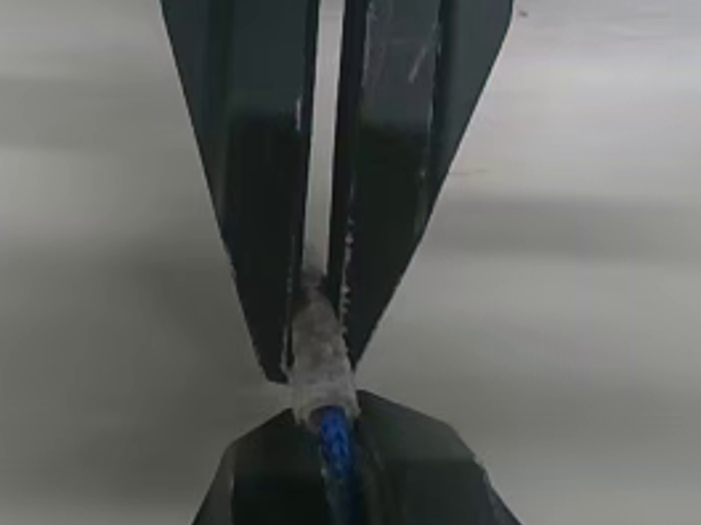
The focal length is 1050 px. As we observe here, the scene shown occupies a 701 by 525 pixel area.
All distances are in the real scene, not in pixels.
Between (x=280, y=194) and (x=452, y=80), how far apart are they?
1.9cm

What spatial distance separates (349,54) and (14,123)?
7.7 cm

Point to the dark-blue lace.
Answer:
(338,446)

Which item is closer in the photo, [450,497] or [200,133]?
[450,497]

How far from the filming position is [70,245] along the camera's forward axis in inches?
5.32

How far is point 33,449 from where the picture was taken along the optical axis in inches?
4.27

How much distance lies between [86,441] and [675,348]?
7.3 centimetres

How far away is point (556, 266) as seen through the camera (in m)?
0.144

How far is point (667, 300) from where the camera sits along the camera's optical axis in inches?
5.57

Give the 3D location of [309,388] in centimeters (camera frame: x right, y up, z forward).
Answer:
(-0.4, -1.1, 9.4)

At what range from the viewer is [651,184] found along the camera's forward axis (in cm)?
16.4

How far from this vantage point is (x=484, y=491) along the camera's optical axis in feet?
0.251

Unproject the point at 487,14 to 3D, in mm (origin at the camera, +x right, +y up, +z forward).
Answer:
(12, 23, 101)

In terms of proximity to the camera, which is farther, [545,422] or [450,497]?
[545,422]

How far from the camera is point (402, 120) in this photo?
10.0cm

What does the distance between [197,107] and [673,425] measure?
2.56 inches

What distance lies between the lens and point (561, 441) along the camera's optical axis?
11.7cm
